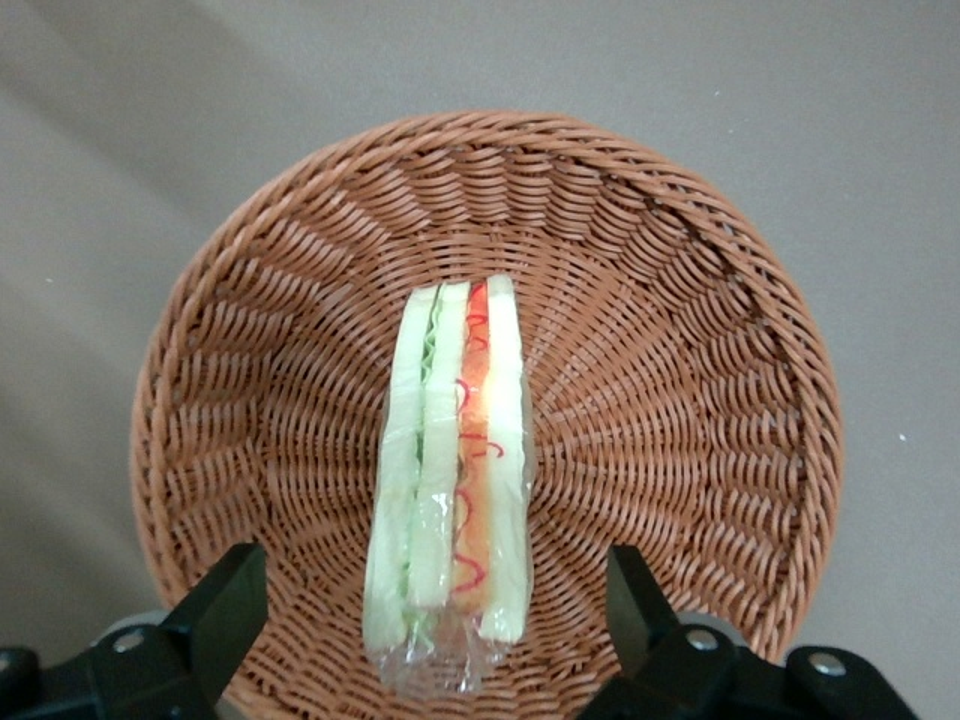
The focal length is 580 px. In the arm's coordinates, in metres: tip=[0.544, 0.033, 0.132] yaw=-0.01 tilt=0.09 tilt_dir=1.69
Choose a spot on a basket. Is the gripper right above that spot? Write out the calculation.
Basket: at (687, 426)
Where the gripper would land: (445, 532)
Offset right in the image ≈ 0.109 m
Offset up in the image ≈ 0.014 m
Image right, in the arm's axes = (cos(yaw), sin(yaw)) = (cos(-0.01), sin(-0.01)) = (1.000, -0.010)
Image up, in the arm's axes = (-sin(yaw), cos(yaw)) = (0.010, 1.000)
Move = offset right × image right + offset up × image up = 0.109 × (1.000, -0.010) + 0.014 × (0.010, 1.000) = (0.109, 0.013) m
Goal = tip + move = (0.544, 0.033) + (0.109, 0.013) = (0.653, 0.046) m
Distance to move = √(0.109² + 0.013²) = 0.110 m
Lined up (within 0.02 m)? 0.110 ≥ 0.02, so no
